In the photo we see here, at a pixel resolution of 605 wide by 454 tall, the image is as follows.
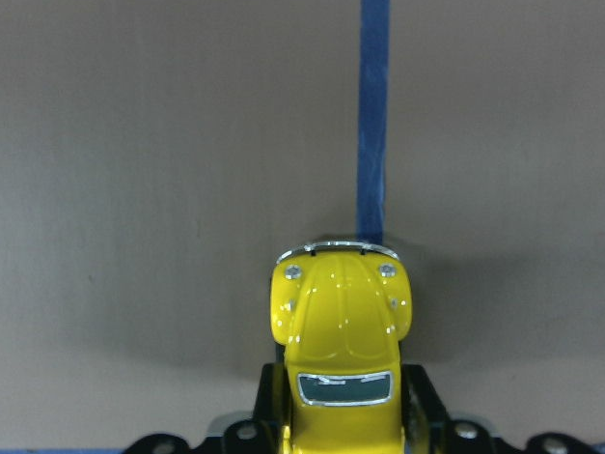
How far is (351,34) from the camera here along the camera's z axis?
0.487ft

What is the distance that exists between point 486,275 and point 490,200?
0.091 ft

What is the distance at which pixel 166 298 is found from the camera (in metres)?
0.162

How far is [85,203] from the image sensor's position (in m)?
0.155

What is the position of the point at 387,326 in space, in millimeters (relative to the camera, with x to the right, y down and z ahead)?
(26, 31, 138)

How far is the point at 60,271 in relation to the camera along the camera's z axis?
15.9 centimetres

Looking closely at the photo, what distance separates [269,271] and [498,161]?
0.090m

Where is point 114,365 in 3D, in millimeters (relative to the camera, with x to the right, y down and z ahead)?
(-69, 51, 165)

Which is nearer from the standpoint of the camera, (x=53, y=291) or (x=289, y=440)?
(x=289, y=440)

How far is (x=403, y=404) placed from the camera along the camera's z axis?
0.144 meters

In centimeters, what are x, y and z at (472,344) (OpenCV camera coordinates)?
(6.4, 4.4, 16.7)

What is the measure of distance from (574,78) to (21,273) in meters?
0.205

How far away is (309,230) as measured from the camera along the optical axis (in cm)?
15.7

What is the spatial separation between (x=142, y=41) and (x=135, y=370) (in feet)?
0.380

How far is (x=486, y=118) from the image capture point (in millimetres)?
154

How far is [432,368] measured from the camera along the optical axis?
6.64 inches

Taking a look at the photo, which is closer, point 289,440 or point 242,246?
point 289,440

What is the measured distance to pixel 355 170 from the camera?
156 mm

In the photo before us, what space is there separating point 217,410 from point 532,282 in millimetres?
127

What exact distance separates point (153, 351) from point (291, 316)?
0.187ft

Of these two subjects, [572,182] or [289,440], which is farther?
[572,182]
